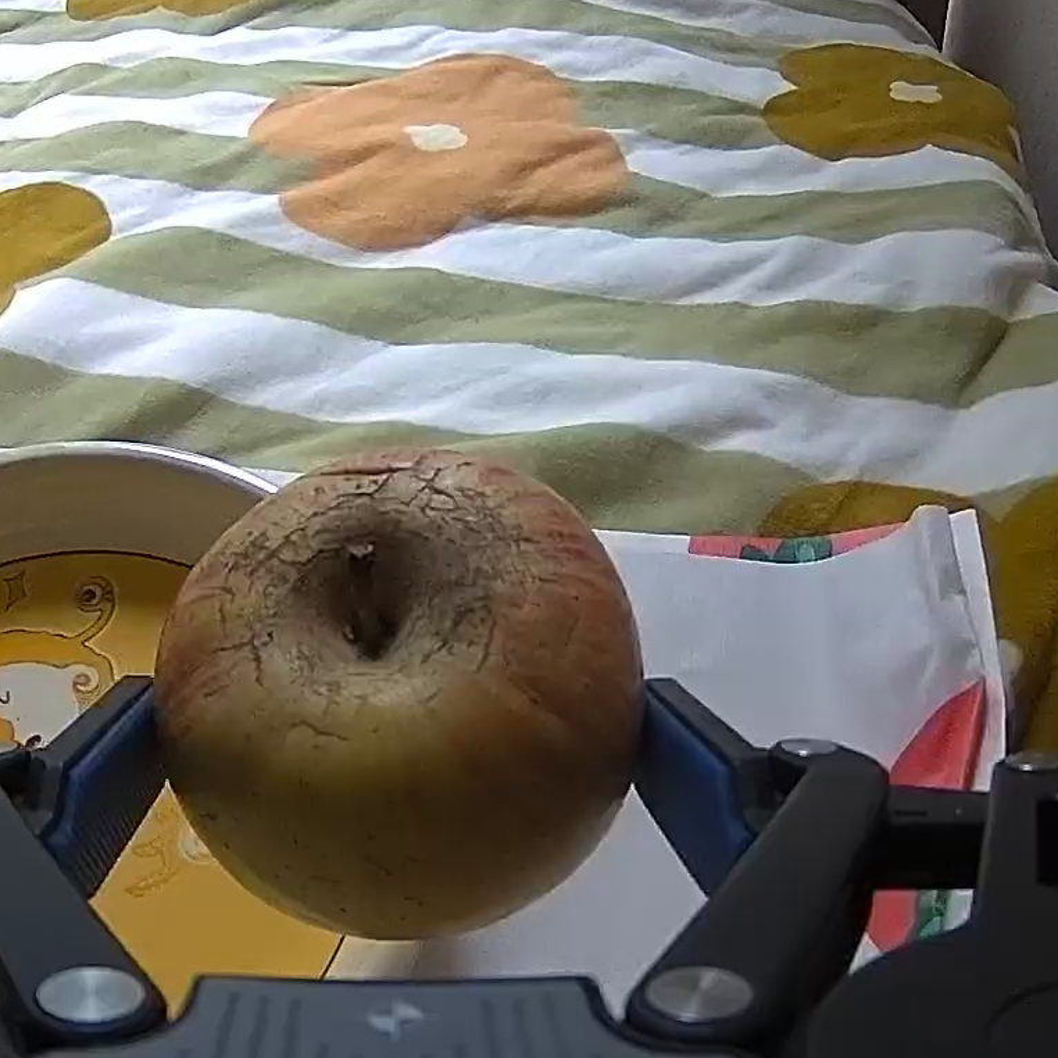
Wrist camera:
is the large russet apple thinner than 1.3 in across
No

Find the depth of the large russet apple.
Around 4.5 in

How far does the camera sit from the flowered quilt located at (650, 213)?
Around 27.6 in

